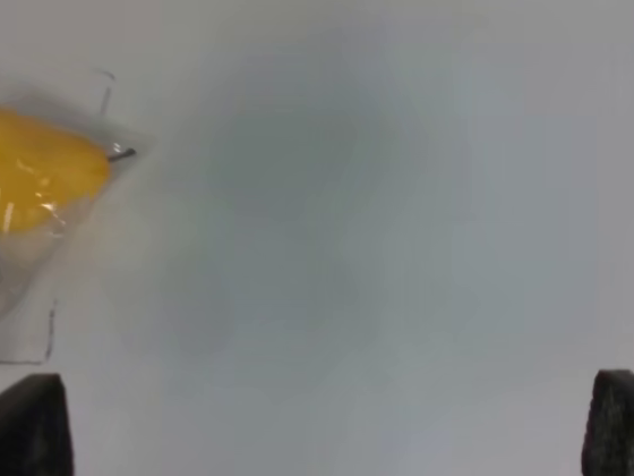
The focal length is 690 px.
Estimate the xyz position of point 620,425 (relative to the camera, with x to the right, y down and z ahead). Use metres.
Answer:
(0.052, 0.032, 0.119)

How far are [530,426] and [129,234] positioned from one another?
0.918 feet

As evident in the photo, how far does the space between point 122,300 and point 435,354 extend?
0.655 feet

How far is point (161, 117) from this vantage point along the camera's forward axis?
0.50m

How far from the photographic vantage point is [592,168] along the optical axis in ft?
1.66

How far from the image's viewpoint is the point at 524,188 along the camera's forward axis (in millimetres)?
495

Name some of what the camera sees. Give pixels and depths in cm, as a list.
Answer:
- yellow toy (18, 180): 42.1 cm

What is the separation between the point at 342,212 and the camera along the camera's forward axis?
0.48m

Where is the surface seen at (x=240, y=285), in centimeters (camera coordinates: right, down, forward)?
(-5.0, 3.0, 44.6)

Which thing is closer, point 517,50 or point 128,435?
point 128,435

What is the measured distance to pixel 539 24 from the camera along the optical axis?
568 mm

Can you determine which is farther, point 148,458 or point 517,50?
point 517,50

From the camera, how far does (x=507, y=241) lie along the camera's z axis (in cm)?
47.4

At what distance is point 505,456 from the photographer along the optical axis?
40.7 cm

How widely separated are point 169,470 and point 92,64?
304 mm

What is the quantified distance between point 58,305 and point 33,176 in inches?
3.21

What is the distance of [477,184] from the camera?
494mm
